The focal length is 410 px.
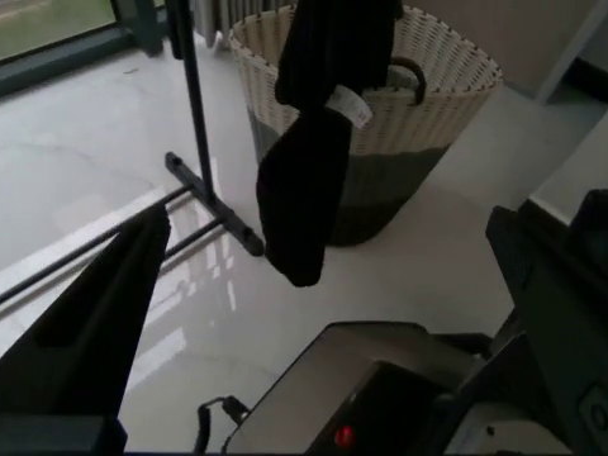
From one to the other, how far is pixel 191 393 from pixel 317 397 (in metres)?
0.344

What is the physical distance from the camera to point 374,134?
765mm

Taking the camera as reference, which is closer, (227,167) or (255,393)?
(255,393)

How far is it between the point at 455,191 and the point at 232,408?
89.1 cm

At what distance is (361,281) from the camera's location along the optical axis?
101.9 cm

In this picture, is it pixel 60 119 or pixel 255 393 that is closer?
pixel 255 393

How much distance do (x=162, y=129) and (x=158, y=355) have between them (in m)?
0.757

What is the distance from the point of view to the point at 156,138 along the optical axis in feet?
4.266

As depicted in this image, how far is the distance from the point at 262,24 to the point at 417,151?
404 mm

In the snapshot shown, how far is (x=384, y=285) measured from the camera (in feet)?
3.346

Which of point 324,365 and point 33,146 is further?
point 33,146

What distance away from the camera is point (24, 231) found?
102.8 cm

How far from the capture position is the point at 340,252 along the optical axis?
1062 millimetres

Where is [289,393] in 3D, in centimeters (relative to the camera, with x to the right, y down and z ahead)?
(-2.3, 24.8, 62.1)

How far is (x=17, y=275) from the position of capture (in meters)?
0.969

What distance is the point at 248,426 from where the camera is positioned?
589 mm

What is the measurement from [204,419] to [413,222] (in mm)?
716

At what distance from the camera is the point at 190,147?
130.0cm

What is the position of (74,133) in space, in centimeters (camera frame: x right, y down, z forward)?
(-70.4, -28.8, 124.4)

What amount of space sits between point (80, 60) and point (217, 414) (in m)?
1.312

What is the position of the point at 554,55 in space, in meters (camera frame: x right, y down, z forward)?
(0.845, -0.586, 1.429)
